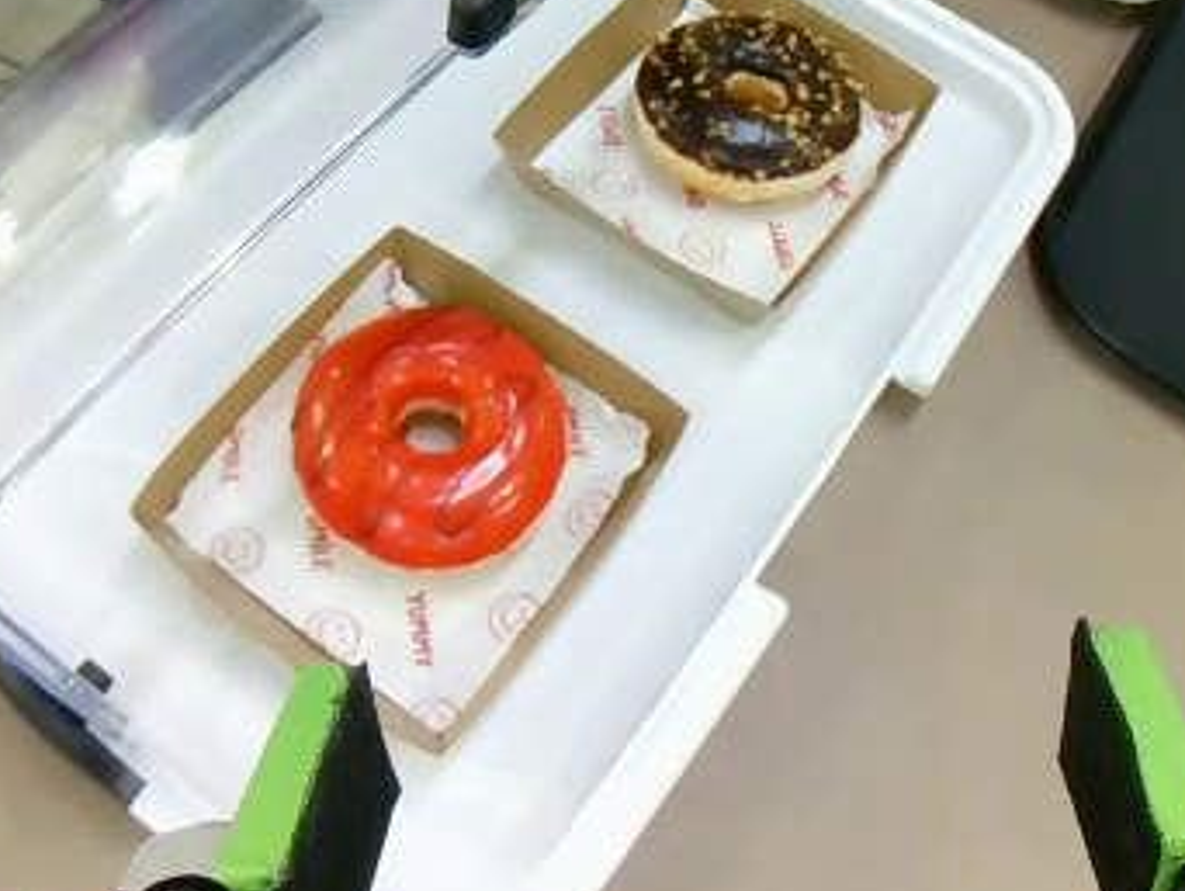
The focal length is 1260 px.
[request] Find the distance between the white tray seen at 514,823 and the chocolate donut seen at 746,102. Give it in cm. A rough figure will do.
[reply] About 29 cm.
[request] 4 cm: is the chocolate donut seen at 746,102 wider than that? Return a boolean.
[reply] True
[request] Say the depth of the white paper liner seen at 431,632. Give it in cm. A rough figure will do.
[reply] It's about 40 cm away.
[request] I'd like to know the width of the red-glazed donut seen at 431,511. Give it in cm. A rough figure will do.
[reply] Somewhere near 9 cm.
